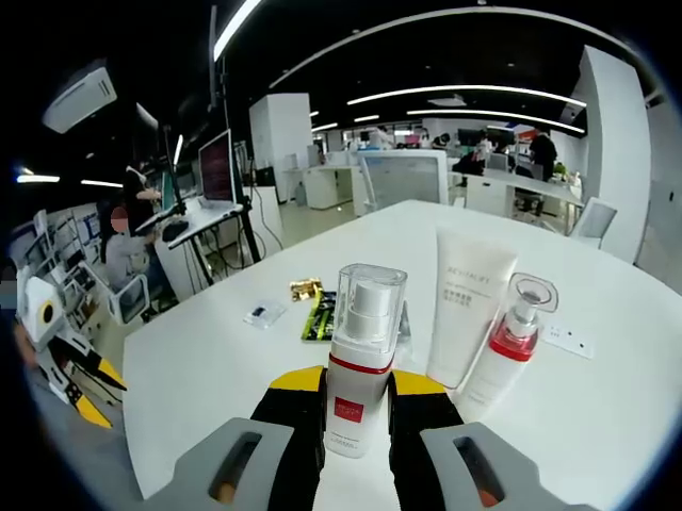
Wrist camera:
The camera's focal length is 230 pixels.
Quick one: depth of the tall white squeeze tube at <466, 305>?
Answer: 146 mm.
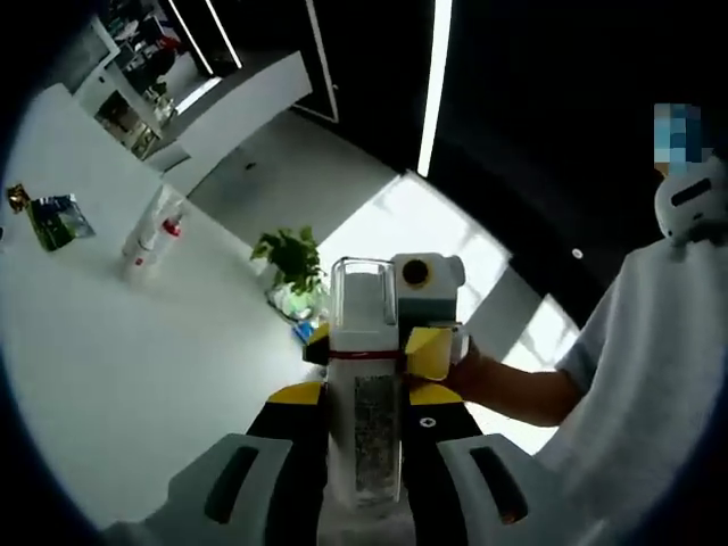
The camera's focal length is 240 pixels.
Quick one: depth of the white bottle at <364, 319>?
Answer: 102 mm.
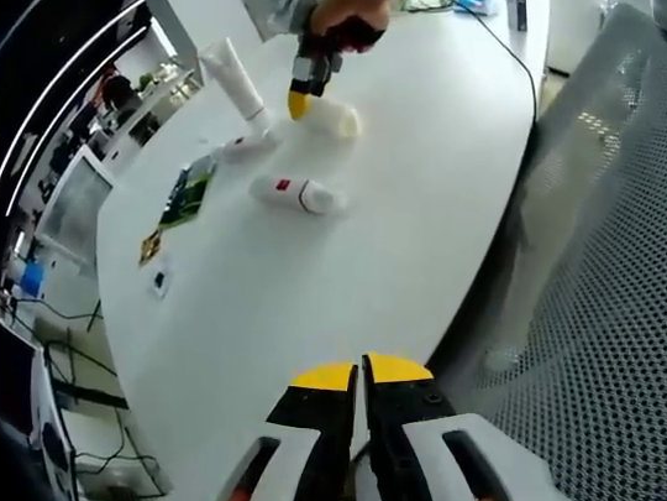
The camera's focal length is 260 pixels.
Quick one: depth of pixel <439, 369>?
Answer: 176 mm.
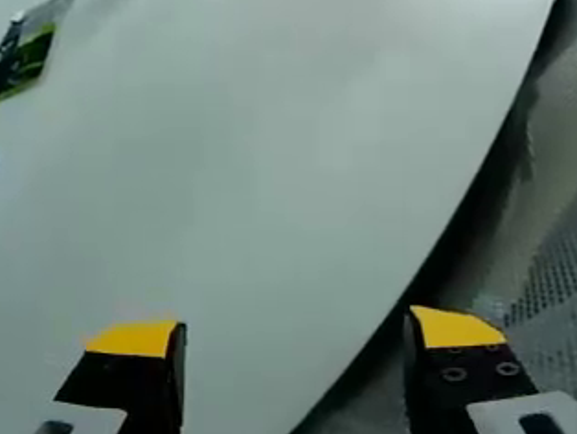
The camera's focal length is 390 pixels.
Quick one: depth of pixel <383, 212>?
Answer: 207 mm.
